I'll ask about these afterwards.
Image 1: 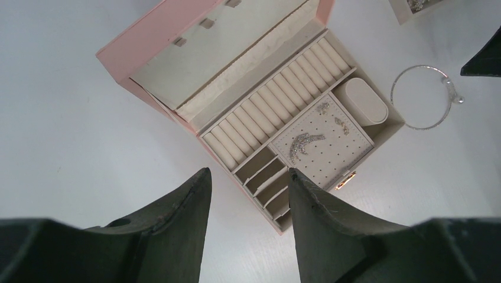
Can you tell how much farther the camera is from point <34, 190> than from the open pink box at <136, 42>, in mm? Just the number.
221
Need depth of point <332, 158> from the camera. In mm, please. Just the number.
340
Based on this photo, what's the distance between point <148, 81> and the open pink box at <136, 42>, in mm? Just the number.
31
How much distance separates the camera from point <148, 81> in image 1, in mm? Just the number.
189
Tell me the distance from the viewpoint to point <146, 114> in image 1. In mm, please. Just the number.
399
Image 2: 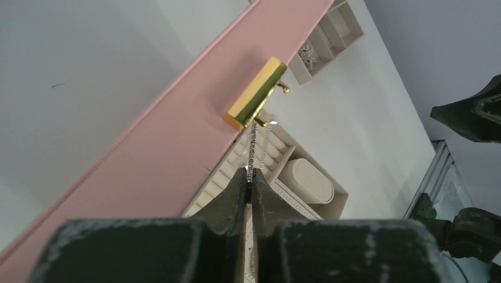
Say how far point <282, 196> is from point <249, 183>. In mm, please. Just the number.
189
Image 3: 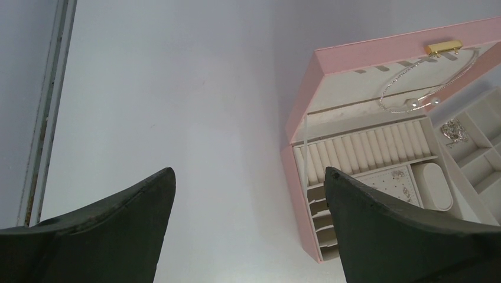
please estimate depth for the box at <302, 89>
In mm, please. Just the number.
271
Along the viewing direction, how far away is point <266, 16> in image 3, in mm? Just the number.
488
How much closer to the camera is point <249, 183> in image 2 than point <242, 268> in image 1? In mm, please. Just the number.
286
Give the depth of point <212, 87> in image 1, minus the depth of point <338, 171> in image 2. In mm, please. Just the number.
-171
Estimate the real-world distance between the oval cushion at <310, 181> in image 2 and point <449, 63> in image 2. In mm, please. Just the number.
575
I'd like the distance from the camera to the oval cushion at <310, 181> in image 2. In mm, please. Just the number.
309
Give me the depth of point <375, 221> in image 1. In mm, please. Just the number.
74
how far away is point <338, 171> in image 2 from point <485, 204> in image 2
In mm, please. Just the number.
627
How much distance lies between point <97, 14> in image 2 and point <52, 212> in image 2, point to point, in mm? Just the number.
285
